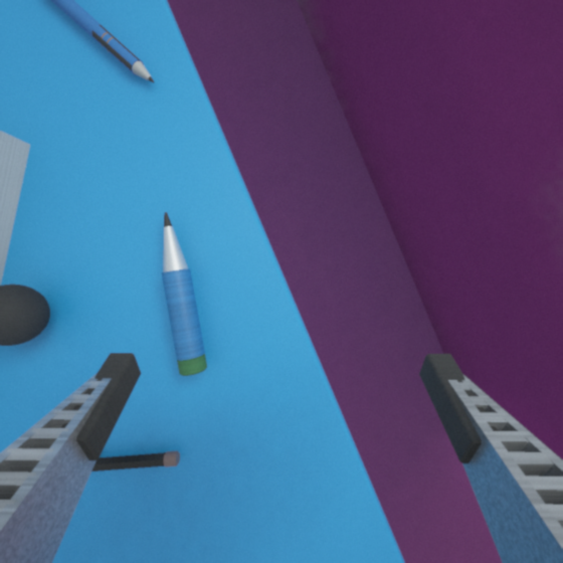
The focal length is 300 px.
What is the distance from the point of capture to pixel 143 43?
20.7cm

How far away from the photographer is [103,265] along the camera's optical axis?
21.5cm

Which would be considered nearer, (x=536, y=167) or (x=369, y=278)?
(x=536, y=167)

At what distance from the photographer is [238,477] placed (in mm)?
216

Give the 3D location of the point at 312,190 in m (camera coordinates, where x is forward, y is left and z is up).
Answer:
(0.976, -0.098, 0.292)

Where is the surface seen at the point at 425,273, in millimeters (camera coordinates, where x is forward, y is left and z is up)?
(855, -405, 21)

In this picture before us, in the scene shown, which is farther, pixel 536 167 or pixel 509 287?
pixel 509 287

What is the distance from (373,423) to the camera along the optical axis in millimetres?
996

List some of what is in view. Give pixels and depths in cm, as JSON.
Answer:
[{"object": "pencil", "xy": [138, 461], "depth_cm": 21.0}, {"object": "pen", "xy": [104, 37], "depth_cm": 19.8}, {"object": "ball", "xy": [21, 314], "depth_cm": 18.7}, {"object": "marker", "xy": [182, 306], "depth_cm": 19.5}]

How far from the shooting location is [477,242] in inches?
22.35

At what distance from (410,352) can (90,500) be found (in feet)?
3.092

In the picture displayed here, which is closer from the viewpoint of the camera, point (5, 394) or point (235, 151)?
point (5, 394)

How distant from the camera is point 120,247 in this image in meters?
0.214

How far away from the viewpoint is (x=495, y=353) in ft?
2.189

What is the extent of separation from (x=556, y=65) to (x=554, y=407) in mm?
545

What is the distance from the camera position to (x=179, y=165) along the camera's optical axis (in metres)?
0.209

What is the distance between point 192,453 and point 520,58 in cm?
52.2

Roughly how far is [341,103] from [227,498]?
3.416 ft
